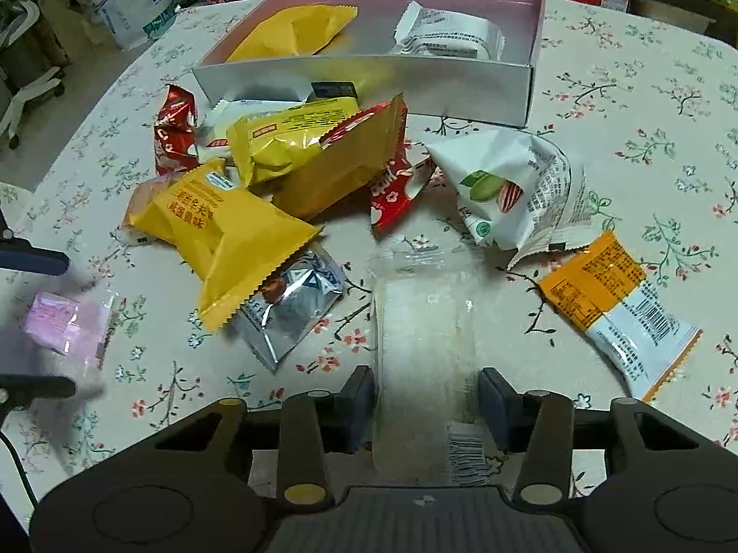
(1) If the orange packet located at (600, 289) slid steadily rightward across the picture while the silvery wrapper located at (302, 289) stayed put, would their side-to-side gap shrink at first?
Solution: no
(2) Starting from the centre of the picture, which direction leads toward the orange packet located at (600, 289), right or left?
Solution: right
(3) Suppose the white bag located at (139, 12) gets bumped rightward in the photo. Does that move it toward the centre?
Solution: yes
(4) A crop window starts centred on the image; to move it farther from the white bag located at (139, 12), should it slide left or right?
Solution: right
